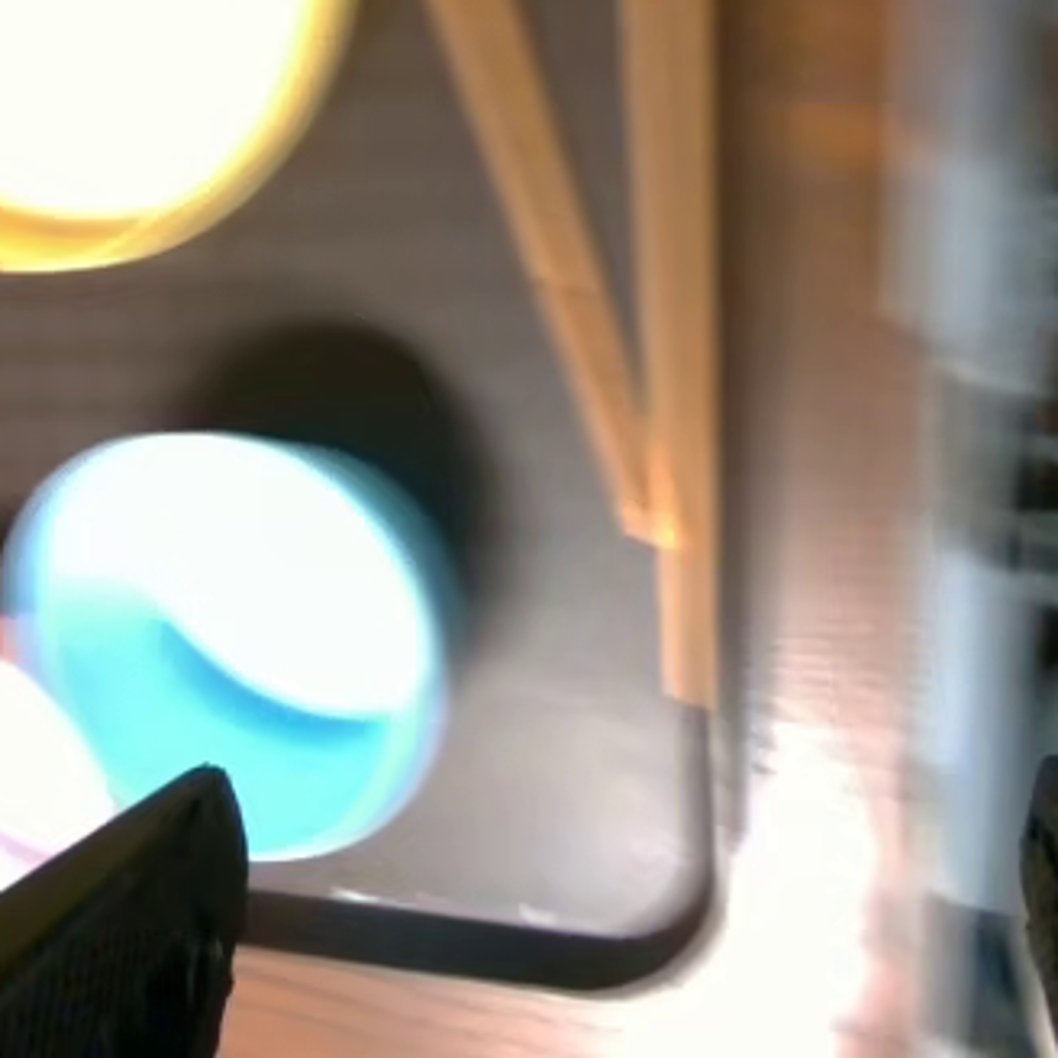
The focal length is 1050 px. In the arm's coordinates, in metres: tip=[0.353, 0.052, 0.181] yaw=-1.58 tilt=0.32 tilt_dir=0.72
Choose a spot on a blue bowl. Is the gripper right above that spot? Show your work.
Blue bowl: at (217, 688)
Spot straight below the gripper: (772, 472)
Error right in the image: about -0.166 m
Error up in the image: about -0.075 m
Image right, in the arm's axes = (cos(yaw), sin(yaw)) = (cos(-1.58), sin(-1.58)) = (-0.009, -1.000)
Image up, in the arm's axes = (-sin(yaw), cos(yaw)) = (1.000, -0.009)
Move = error right * image right + error up * image up = -0.166 * (-0.009, -1.000) + (-0.075) * (1.000, -0.009) = (-0.074, 0.167) m
Target = tip + move = (0.353, 0.052) + (-0.074, 0.167) = (0.279, 0.219) m
Length of the move = sqrt((-0.074)^2 + 0.167^2) = 0.183 m
Lined up (within 0.02 m)? 0.183 >= 0.02, so no
